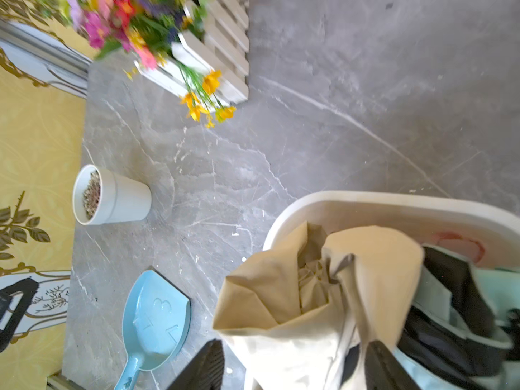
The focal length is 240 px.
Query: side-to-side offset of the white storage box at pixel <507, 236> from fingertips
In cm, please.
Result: 10.9 centimetres to the right
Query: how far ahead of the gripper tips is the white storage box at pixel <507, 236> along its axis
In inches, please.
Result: 1.7 inches
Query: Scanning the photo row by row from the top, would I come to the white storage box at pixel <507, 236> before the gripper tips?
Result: yes
